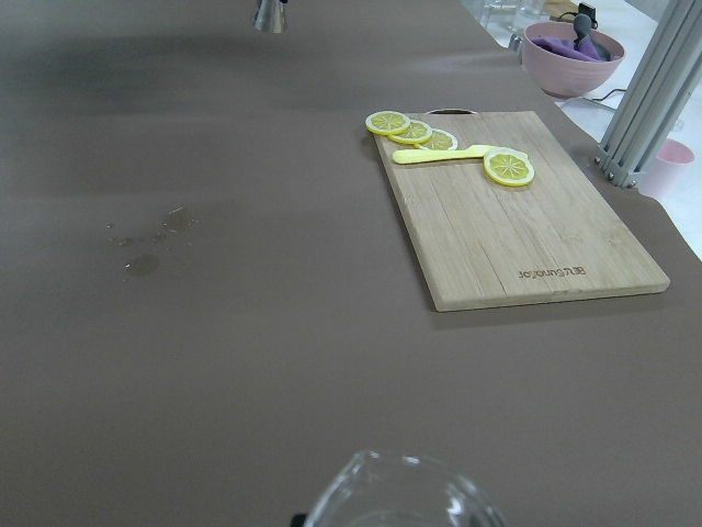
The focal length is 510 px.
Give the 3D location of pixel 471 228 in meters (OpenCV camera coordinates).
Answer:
(0.124, -0.034, 0.528)

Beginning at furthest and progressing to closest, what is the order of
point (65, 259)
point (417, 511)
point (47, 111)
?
point (47, 111) → point (65, 259) → point (417, 511)

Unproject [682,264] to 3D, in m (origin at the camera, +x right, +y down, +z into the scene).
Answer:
(0.352, 0.002, 0.539)

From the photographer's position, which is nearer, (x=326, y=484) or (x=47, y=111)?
(x=326, y=484)

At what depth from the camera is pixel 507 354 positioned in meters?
0.440

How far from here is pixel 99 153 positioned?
0.597 m

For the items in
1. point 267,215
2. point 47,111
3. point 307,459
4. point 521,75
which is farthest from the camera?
point 521,75

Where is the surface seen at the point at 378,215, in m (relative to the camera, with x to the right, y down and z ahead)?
(0.029, -0.051, 0.557)

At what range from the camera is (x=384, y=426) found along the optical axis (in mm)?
384

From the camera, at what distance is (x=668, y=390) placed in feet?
1.400

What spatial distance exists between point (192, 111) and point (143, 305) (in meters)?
0.336

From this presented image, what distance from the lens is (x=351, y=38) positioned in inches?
35.04

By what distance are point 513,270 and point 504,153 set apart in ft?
0.621

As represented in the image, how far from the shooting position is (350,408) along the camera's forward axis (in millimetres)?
392

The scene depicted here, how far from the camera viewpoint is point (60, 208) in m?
0.525

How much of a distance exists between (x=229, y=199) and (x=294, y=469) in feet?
1.011

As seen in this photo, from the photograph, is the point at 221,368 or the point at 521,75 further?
the point at 521,75

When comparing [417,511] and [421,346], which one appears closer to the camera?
[417,511]

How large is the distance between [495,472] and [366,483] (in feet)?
0.308

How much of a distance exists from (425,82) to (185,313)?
542mm

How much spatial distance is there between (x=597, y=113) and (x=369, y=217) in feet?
1.966

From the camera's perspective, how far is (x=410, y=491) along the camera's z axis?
35.0cm

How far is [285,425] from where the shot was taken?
1.241 ft
